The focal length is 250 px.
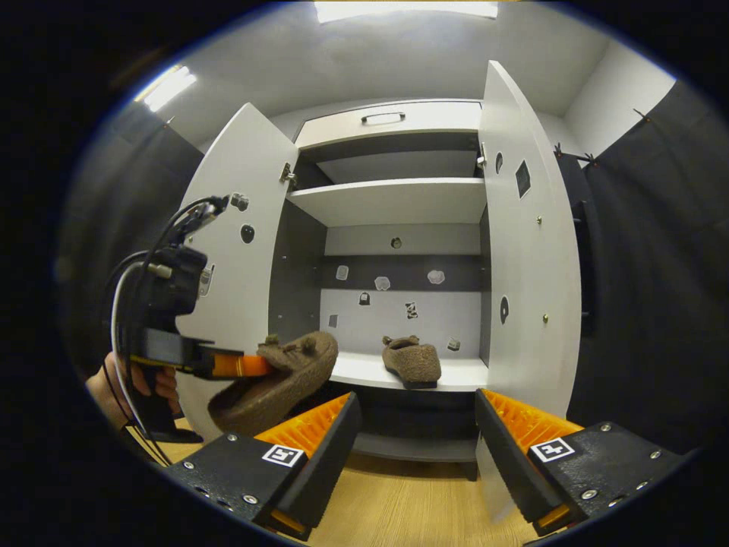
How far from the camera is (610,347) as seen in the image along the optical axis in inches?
19.07

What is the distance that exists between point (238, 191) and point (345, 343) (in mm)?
615

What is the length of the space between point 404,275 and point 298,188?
447 mm

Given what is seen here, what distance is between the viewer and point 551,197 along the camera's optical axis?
150 mm

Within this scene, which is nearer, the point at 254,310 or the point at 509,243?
the point at 509,243

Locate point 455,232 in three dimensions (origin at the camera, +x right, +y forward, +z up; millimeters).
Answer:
(296, 750, 156)

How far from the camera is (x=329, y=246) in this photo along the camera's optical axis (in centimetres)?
82.7

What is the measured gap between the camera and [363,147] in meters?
0.555

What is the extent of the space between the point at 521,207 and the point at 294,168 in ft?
1.769

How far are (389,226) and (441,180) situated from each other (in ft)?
1.201

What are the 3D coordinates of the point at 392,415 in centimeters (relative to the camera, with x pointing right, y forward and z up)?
(6.4, 63.7, -50.2)

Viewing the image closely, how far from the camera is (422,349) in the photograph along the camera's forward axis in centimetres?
41.6

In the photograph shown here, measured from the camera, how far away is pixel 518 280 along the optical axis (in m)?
0.251

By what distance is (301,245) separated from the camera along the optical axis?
66.4 centimetres

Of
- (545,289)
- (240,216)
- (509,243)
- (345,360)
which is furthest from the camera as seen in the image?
(345,360)

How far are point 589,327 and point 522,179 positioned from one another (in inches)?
30.81

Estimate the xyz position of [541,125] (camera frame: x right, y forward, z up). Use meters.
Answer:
(0.174, 0.159, 0.185)

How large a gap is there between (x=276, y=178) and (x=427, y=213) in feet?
1.340

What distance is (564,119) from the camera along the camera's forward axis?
1.144 metres

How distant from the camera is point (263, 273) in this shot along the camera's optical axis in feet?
1.668

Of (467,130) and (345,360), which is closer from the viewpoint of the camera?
(467,130)

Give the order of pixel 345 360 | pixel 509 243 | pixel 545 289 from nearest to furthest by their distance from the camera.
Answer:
pixel 545 289 → pixel 509 243 → pixel 345 360
